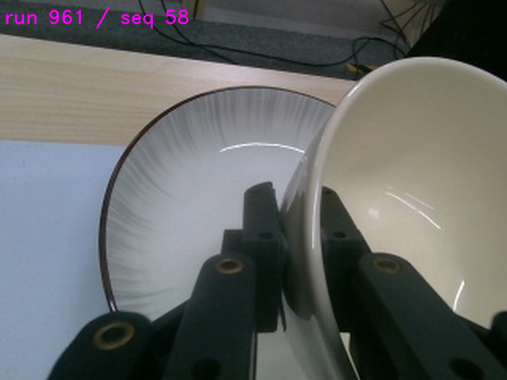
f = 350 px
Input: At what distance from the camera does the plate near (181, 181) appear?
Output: Around 177 mm
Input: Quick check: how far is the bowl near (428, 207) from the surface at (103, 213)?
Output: Around 130 mm
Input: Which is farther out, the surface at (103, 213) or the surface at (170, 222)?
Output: The surface at (170, 222)
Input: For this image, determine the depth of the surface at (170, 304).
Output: Around 145 mm
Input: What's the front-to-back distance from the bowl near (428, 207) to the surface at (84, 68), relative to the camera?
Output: Around 96 mm
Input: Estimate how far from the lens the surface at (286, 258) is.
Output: Around 81 mm
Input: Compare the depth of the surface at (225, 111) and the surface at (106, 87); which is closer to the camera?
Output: The surface at (225, 111)
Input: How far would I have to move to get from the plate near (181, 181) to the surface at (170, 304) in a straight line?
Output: Around 62 mm
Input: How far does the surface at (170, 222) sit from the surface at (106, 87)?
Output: Around 122 mm
